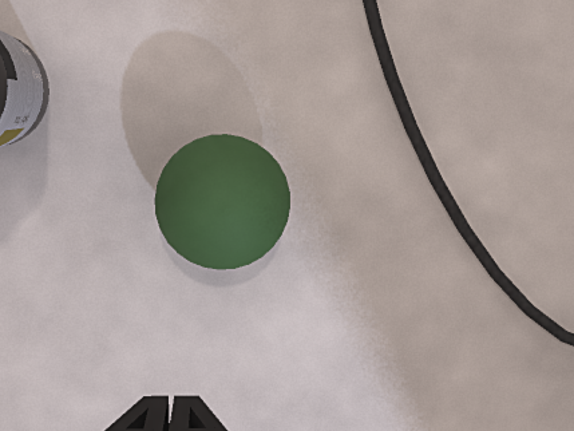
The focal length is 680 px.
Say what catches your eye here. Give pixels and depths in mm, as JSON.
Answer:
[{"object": "ball", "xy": [222, 201], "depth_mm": 257}]

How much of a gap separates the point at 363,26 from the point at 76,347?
198mm

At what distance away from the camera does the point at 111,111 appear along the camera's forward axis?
300mm

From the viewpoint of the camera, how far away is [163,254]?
0.314 meters

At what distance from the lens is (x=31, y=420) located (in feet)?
1.035

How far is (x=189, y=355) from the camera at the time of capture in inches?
12.71

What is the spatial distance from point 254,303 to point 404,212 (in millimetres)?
83

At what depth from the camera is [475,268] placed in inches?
13.37

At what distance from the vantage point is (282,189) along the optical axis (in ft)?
0.899

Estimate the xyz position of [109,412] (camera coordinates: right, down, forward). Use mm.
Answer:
(-84, 94, 321)

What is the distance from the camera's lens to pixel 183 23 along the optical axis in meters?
0.299

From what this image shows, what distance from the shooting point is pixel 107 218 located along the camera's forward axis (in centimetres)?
30.7

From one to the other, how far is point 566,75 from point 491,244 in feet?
0.284

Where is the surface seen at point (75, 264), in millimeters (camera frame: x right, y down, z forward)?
(-97, 22, 308)
